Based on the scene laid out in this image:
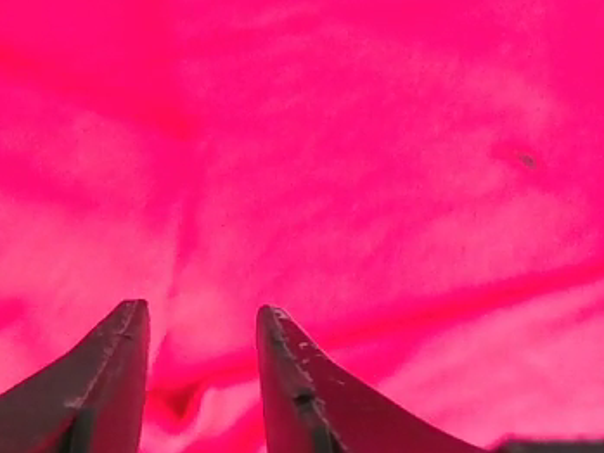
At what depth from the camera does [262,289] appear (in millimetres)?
234

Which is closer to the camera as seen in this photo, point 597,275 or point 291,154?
point 291,154

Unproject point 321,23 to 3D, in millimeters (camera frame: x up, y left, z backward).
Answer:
(62, -5, -208)

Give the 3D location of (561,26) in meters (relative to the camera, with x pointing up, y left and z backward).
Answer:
(0.063, -0.080, -0.223)

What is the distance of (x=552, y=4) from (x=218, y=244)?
0.423 feet

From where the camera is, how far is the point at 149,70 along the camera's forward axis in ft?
0.664

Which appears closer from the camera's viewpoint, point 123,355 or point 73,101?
point 123,355

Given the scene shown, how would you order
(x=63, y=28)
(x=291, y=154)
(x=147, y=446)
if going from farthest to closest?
1. (x=147, y=446)
2. (x=291, y=154)
3. (x=63, y=28)

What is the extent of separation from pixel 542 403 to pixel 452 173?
0.334 feet

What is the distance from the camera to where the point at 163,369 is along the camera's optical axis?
0.771 feet

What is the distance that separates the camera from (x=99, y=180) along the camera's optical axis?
210 millimetres

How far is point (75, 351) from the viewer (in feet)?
0.343

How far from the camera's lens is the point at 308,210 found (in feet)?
0.746

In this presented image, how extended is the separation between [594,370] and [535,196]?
7.7 cm

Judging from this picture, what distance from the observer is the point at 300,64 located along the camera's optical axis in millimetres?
211

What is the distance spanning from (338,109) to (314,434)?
0.153 metres

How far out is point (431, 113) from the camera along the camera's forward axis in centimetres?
22.4

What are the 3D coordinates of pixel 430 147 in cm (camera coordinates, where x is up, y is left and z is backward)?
(2.6, -4.1, -22.8)

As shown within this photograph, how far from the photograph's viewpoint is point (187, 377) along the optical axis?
0.238 meters

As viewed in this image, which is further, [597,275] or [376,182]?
[597,275]

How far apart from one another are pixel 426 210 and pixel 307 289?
0.159 feet

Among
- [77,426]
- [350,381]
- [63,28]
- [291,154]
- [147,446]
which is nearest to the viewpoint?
[77,426]
